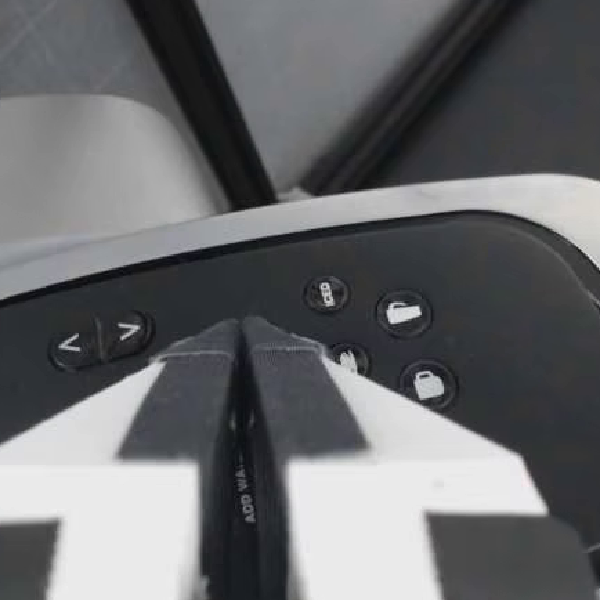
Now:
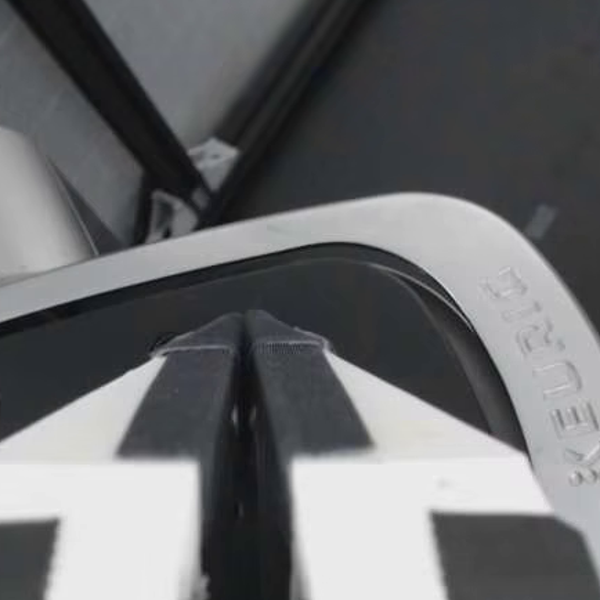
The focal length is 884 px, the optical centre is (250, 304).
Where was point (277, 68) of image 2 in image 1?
[344, 154]
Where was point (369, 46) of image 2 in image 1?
[434, 140]
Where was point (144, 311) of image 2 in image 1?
[292, 258]
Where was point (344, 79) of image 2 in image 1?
[408, 169]
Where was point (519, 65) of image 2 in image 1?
[578, 166]
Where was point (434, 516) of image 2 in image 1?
on the gripper
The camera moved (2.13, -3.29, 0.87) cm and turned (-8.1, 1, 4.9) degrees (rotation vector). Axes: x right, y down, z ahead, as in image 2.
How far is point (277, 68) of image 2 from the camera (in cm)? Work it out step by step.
Match in image 1: (344, 154)
Lens distortion: small
With the camera's turn undone = (344, 154) rotated by (8.1, -1, -4.9) degrees = (312, 15)
Disparity in y = 15 − 68 = -53 px
Pixels from centre = 15 − 304 = -289 px
Depth = (focal length × move down − pixels from centre × move ahead) ÷ disparity = (884 × (-3.29) − (-289) × 0.87) ÷ (-53) = (-2908.36 − (-251.43)) ÷ (-53) = -2656.93 ÷ (-53) = 50.1 cm
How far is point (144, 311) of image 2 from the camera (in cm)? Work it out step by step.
Match in image 1: (292, 258)
Lens distortion: small
With the camera's turn undone = (292, 258) rotated by (8.1, -1, -4.9) degrees = (268, 128)
Disparity in y = 128 − 311 = -183 px
Pixels from centre = 128 − 304 = -176 px
Depth = (focal length × move down − pixels from centre × move ahead) ÷ disparity = (884 × (-3.29) − (-176) × 0.87) ÷ (-183) = (-2908.36 − (-153.12)) ÷ (-183) = -2755.24 ÷ (-183) = 15.1 cm
